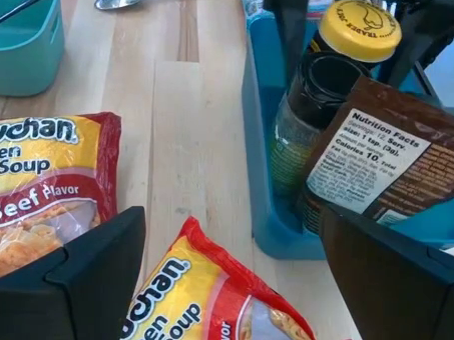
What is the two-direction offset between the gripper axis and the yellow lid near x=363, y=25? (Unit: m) 0.083m right and 0.068m up
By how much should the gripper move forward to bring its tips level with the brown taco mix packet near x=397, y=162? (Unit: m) 0.061m
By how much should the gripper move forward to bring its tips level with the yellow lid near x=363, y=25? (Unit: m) 0.116m
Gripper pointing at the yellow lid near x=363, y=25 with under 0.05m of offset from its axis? no
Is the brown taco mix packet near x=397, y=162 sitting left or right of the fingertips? right
